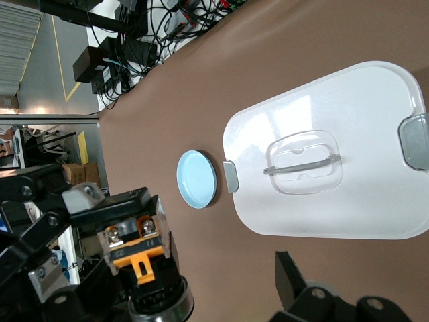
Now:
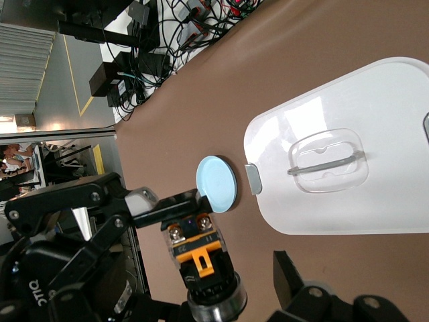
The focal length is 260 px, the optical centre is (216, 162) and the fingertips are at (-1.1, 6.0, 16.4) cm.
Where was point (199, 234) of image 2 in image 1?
[140, 238]
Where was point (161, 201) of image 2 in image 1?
[105, 199]
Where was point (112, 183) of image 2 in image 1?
[51, 176]
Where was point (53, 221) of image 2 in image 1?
out of view
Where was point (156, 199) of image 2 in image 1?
[100, 197]
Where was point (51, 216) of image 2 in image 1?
out of view
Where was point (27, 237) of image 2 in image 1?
out of view
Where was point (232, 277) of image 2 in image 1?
[178, 284]
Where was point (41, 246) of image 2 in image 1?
out of view
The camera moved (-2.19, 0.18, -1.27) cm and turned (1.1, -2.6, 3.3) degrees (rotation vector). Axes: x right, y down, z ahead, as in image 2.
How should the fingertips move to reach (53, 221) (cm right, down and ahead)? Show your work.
In image 1: out of view, so can't triangulate
Depth ≈ 15.7 cm
Right of the camera = (x − centre x) × depth / focal length = (53 − 216) × 15.7 / 260 = -9.8 cm
Down from the camera = (y − centre y) × depth / focal length = (221 − 162) × 15.7 / 260 = 3.6 cm
From the fingertips = (right, down, depth) − fingertips = (-9.8, 3.6, 15.7) − (-1.1, 6.0, 16.4) = (-8.7, -2.4, -0.7) cm
If I closed now, would that point be between the fingertips? no
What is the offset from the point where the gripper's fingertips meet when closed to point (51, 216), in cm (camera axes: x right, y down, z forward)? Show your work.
In image 1: out of view, so can't triangulate
Depth ≈ 15.1 cm
Right of the camera = (x − centre x) × depth / focal length = (51 − 216) × 15.1 / 260 = -9.6 cm
Down from the camera = (y − centre y) × depth / focal length = (216 − 162) × 15.1 / 260 = 3.1 cm
From the fingertips = (right, down, depth) − fingertips = (-9.6, 3.1, 15.1) − (-1.1, 6.0, 16.4) = (-8.5, -2.9, -1.3) cm
If I closed now, would that point be between the fingertips? no
